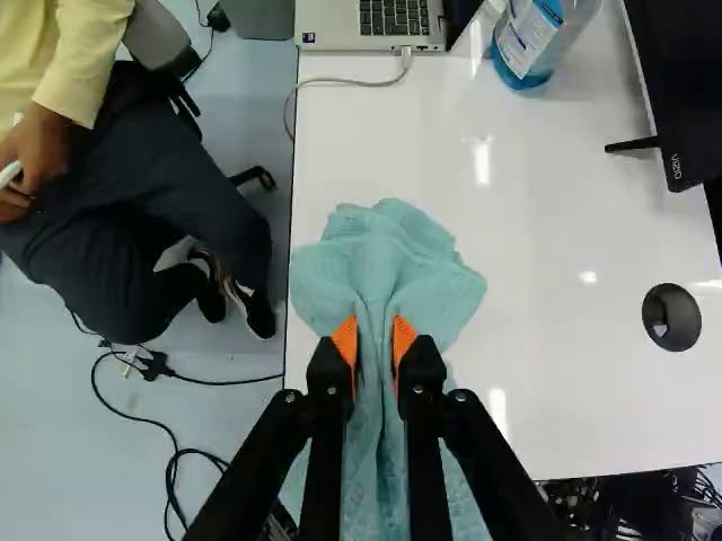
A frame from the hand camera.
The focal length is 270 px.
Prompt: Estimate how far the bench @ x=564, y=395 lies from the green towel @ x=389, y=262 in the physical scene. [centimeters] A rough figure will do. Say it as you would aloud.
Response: thirty-one centimetres

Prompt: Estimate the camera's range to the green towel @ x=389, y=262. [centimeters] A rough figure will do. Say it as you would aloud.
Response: eighteen centimetres

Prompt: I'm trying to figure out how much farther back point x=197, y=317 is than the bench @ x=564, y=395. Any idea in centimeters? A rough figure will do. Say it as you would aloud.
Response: seventy-five centimetres

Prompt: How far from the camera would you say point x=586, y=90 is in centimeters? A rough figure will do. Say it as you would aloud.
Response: forty centimetres

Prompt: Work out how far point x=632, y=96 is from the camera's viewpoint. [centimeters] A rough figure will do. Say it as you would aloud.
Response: forty centimetres

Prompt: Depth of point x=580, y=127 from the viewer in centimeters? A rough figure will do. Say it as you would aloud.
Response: thirty-nine centimetres

